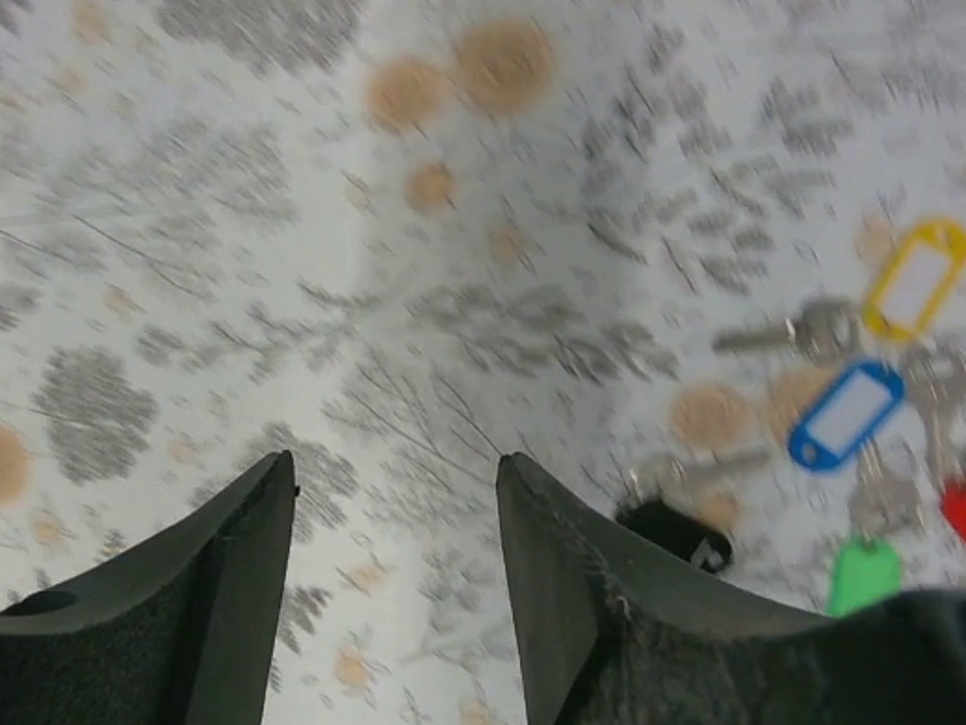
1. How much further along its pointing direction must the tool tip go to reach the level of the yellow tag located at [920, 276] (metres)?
Approximately 0.121 metres.
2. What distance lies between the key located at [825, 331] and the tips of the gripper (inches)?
Around 8.3 inches to the key located at [825, 331].
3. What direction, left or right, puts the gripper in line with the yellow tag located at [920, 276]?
The yellow tag located at [920, 276]? right.
